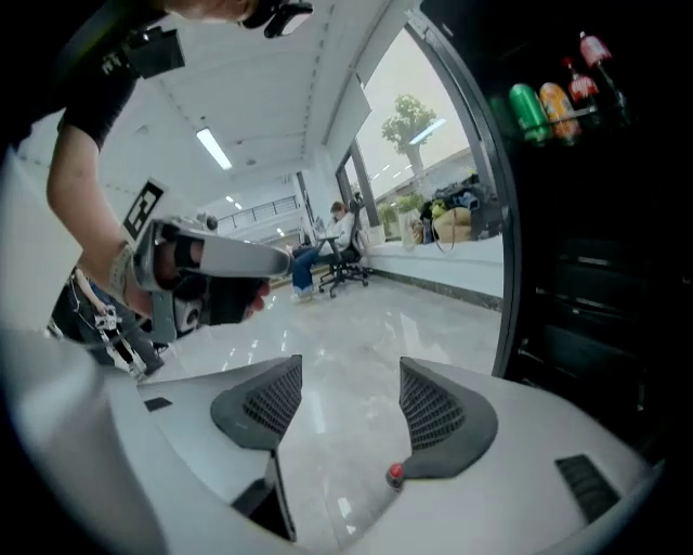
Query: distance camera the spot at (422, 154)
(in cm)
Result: 115.6 centimeters.
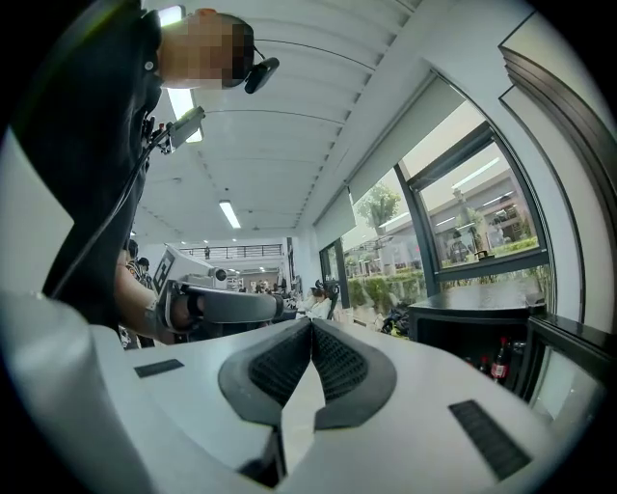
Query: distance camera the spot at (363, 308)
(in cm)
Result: 203.3 centimeters.
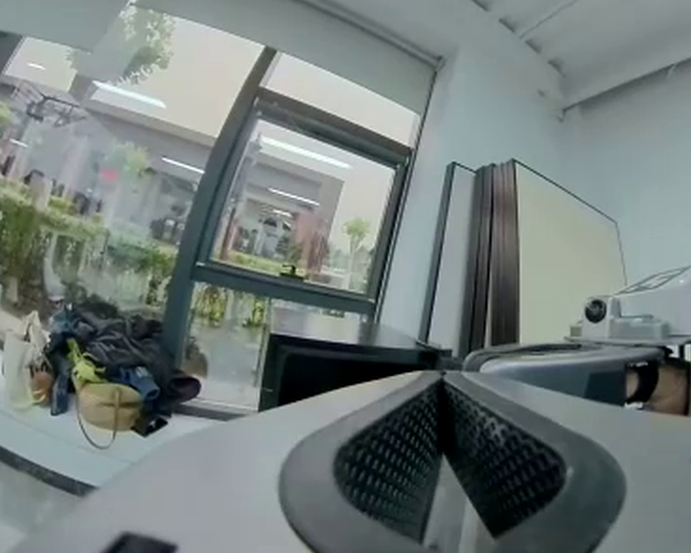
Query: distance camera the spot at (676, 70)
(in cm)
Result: 62.5 centimeters.
